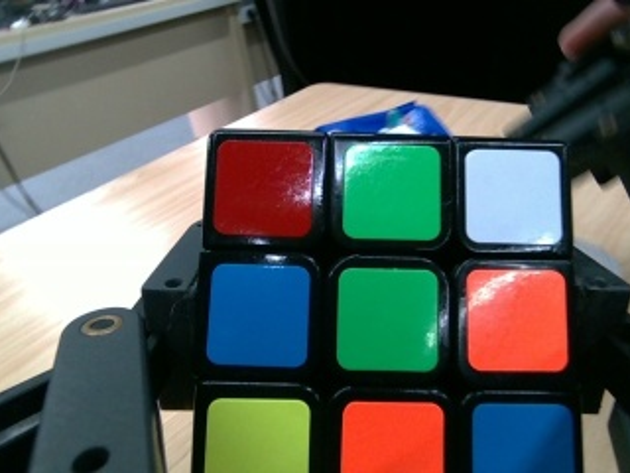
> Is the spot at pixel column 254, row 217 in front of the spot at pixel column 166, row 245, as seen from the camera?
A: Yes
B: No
A
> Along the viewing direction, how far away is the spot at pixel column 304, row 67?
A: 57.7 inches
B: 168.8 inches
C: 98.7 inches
A
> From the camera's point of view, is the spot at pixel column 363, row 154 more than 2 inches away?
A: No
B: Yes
B
